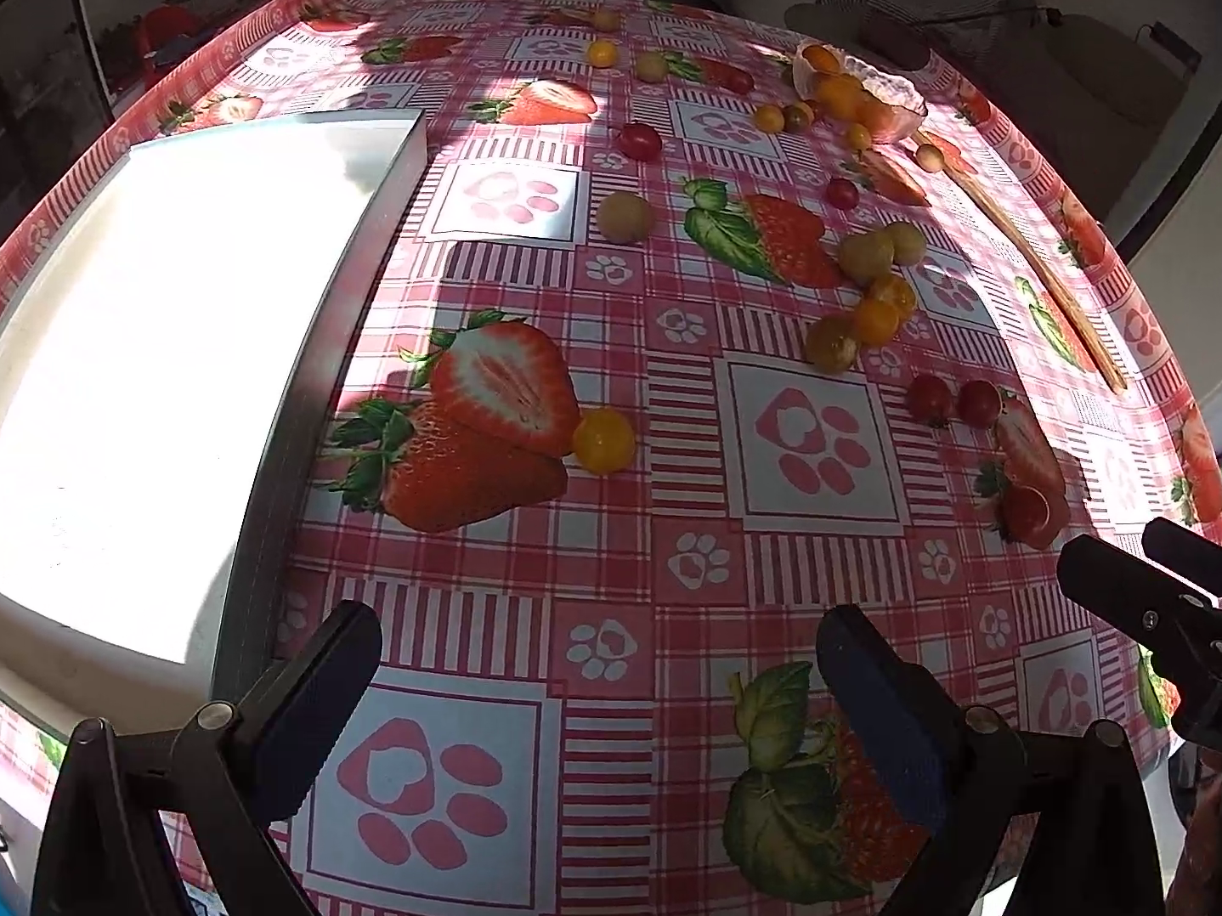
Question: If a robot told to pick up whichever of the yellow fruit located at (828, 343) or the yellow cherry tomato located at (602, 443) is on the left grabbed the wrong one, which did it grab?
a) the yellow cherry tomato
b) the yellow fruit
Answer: b

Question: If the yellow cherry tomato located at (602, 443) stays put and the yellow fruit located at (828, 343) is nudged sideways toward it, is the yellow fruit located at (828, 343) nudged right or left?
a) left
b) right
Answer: a

